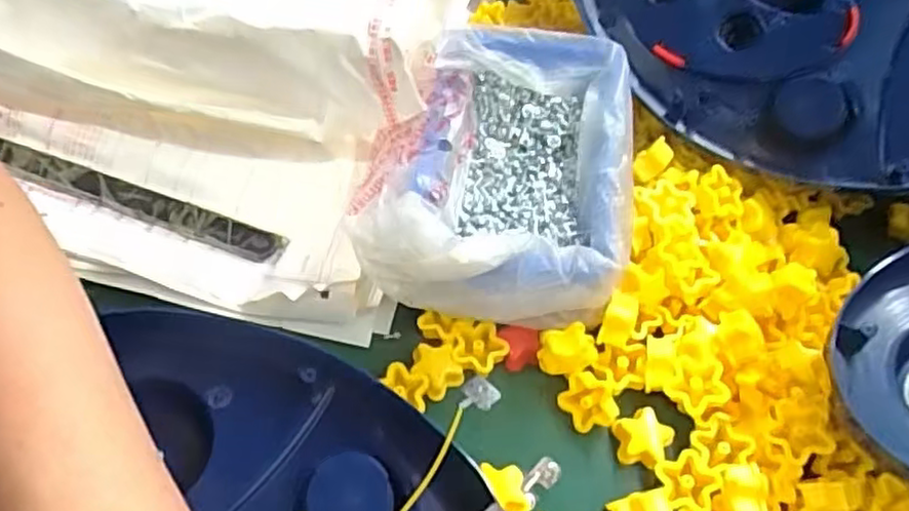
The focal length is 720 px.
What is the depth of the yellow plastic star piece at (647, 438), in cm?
31.7
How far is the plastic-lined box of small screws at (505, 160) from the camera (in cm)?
35.2
